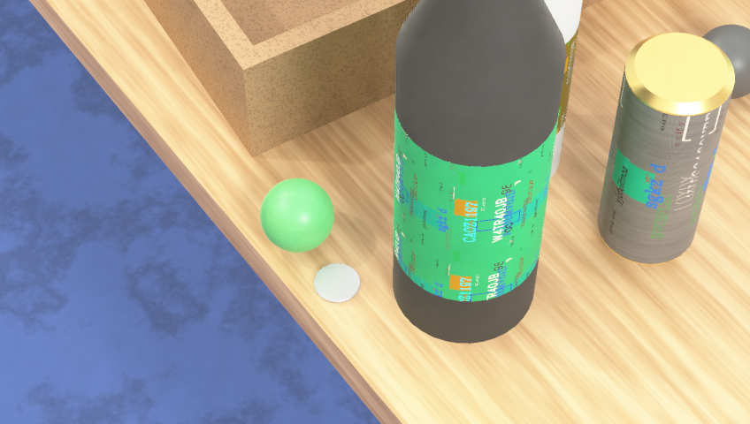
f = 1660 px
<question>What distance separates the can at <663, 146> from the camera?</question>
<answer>Roughly 80.9cm</answer>
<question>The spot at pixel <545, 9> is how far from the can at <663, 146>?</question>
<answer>Roughly 12.7cm</answer>
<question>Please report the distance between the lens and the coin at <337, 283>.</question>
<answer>Roughly 88.6cm</answer>
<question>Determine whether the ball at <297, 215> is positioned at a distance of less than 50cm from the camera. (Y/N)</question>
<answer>N</answer>
